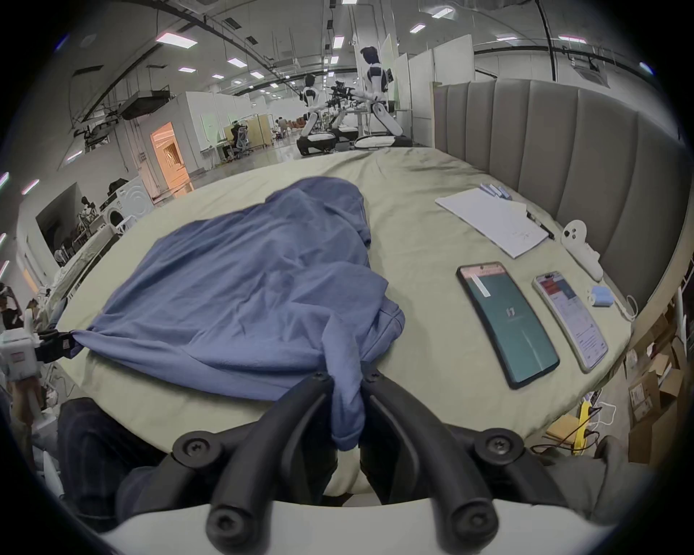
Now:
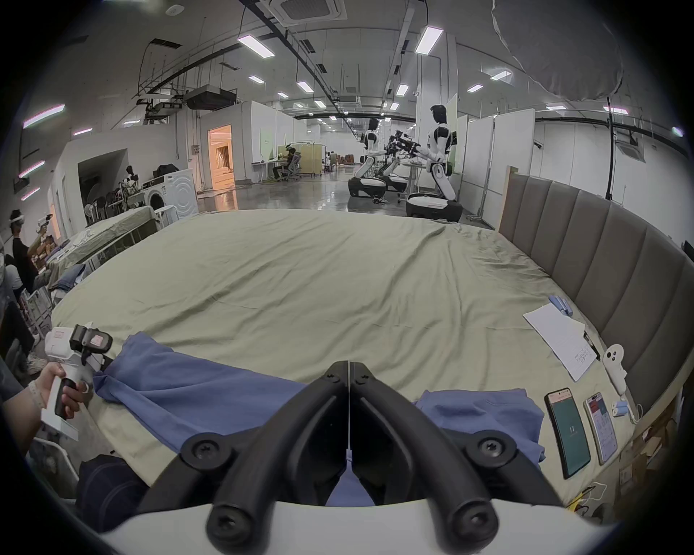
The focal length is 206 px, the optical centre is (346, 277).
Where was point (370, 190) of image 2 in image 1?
[319, 145]
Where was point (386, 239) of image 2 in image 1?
[302, 173]
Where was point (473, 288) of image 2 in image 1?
[377, 188]
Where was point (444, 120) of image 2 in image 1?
[376, 60]
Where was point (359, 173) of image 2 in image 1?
[305, 132]
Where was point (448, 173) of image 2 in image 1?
[391, 111]
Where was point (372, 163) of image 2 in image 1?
[317, 119]
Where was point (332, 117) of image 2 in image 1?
[273, 85]
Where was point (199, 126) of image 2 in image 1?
[140, 133]
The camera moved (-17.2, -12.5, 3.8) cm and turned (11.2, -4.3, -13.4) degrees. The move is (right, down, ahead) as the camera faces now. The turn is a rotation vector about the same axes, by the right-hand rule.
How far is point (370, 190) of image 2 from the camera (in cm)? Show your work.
Match in image 1: (319, 145)
Lens distortion: too large to triangulate
Depth: about 362.5 cm
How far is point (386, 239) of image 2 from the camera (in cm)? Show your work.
Match in image 1: (302, 173)
Lens distortion: too large to triangulate
Depth: about 71.4 cm
